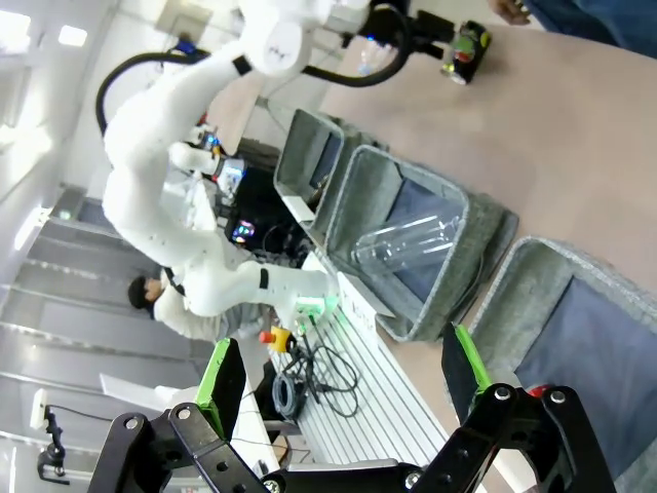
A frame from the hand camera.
### Report the point-to-point distance between the spot at (93,259) and the spot at (571,381). (Unit: m)
about 5.27m

### Report the point-to-point distance between the spot at (39,274) and the spot at (530,213). (Unit: m)
about 4.73m

### Report the point-to-point distance between the spot at (263,180) and the spot at (38,182). (Unit: m)
about 3.81m

### Can you tell how much farther the camera is from the spot at (38,182) than from the spot at (535,192), in m?
about 3.41m

